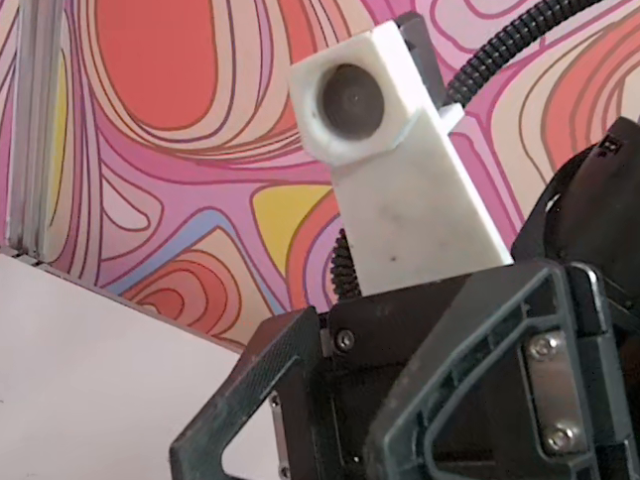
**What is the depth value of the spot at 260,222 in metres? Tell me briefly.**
The camera is separated from the spot at 260,222 by 0.752 m.

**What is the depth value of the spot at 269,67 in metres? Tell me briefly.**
The camera is separated from the spot at 269,67 by 0.702 m.

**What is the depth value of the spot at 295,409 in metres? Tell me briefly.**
The camera is separated from the spot at 295,409 by 0.202 m.

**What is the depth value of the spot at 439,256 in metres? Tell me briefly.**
The camera is separated from the spot at 439,256 by 0.216 m.

